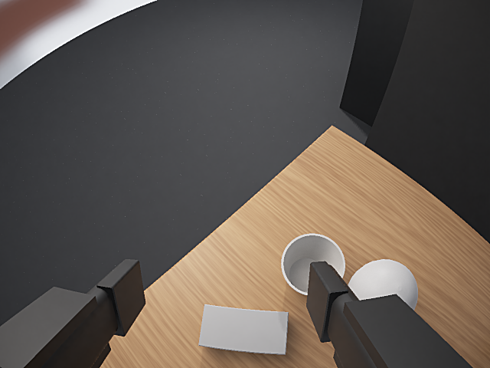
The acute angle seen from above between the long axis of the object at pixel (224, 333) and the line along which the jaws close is 6°.
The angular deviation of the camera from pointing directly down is 34°.
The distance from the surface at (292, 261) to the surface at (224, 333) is 9 centimeters.
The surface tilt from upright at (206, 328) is 89°.
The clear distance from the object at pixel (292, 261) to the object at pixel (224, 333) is 2 centimeters.
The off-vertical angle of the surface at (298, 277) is 90°.
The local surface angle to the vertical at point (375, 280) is 53°.
